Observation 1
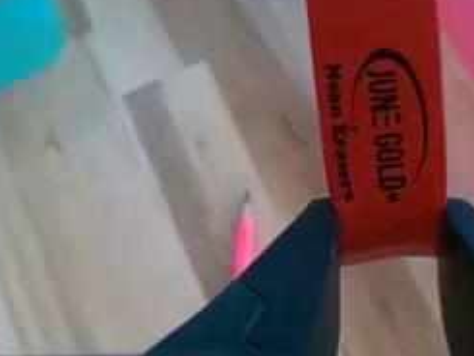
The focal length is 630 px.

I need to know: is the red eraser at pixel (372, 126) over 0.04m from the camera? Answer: yes
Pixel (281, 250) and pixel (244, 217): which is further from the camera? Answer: pixel (244, 217)
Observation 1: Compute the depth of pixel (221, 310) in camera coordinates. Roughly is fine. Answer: ~0.07m
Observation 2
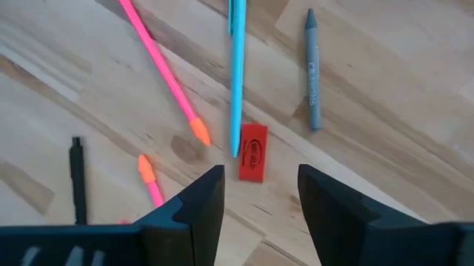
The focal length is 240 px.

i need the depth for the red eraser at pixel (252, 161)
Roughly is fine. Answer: ~0.20m
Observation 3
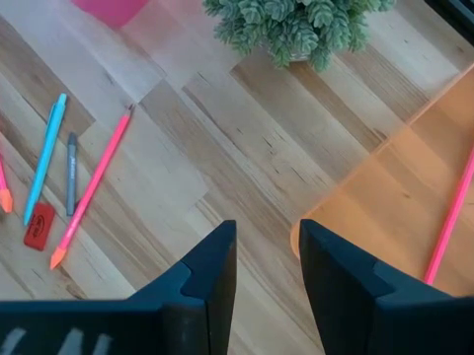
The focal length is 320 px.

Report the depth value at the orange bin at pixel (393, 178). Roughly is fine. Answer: ~0.31m
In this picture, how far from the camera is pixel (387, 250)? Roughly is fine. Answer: ~0.30m
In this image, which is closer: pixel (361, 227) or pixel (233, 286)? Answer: pixel (233, 286)
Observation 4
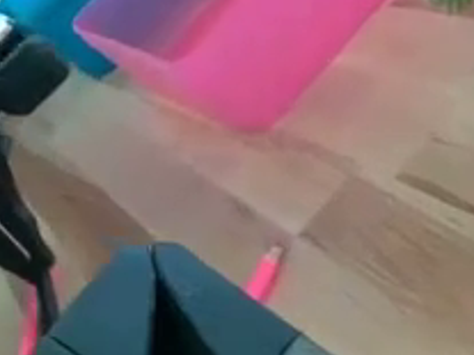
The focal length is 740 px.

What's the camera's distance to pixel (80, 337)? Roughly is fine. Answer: ~0.07m
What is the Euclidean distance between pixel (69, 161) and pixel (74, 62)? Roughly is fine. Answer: ~0.13m
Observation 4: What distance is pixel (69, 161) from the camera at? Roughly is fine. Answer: ~0.54m
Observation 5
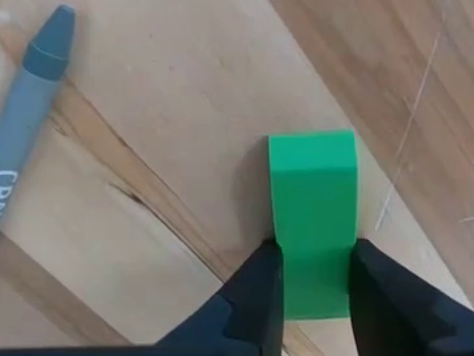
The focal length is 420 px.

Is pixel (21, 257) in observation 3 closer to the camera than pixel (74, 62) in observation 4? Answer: yes
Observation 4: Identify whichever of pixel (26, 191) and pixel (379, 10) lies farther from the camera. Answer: pixel (26, 191)
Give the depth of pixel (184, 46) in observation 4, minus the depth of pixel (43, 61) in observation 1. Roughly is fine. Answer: 0.22m
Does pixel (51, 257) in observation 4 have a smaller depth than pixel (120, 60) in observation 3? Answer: no
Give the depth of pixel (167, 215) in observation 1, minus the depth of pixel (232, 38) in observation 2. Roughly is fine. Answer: 0.12m
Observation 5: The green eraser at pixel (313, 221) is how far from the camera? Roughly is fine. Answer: ~0.09m
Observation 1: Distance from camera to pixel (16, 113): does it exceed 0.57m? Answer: no
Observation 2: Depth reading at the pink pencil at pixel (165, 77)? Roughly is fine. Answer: ~0.20m
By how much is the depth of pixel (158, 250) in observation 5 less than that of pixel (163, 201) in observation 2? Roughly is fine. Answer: 0.12m
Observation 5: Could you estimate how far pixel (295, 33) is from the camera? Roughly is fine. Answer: ~0.08m
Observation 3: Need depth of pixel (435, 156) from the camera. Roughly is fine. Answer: ~0.30m
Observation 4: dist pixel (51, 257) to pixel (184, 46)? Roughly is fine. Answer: ~0.20m
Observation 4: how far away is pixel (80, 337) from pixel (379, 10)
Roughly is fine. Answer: ~0.39m
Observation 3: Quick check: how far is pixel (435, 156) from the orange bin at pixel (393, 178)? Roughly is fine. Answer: ~0.04m
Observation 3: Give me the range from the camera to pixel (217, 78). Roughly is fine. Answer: ~0.33m
